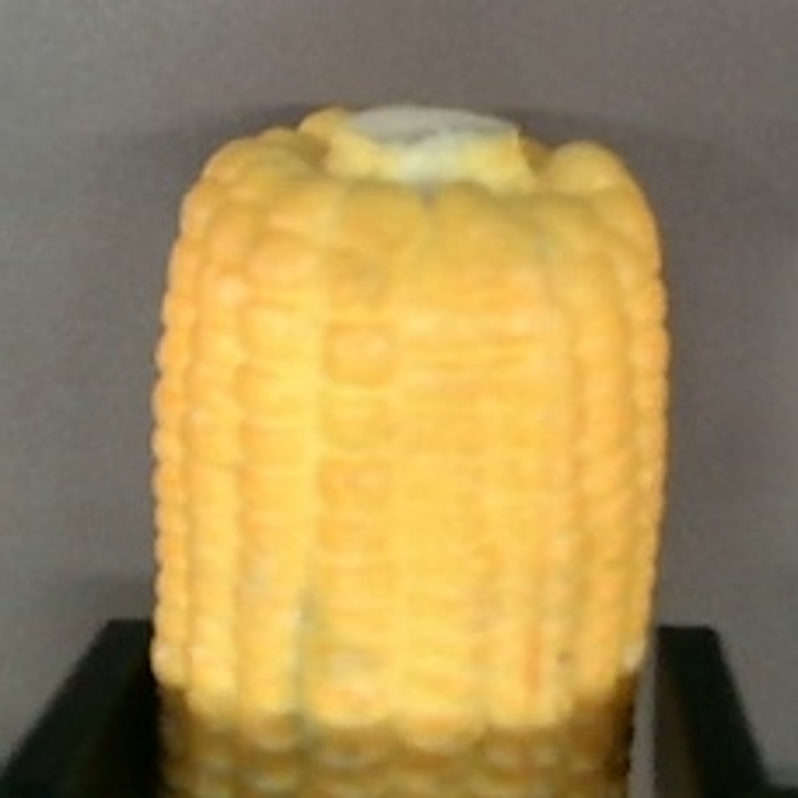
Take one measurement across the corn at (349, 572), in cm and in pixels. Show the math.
True size ≈ 4.7 cm
Edge pixels: (159, 572), (652, 572)
Size in pixels = 652 - 159 = 493 px
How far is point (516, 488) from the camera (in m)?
0.118
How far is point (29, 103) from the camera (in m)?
0.155
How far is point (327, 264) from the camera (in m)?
0.116
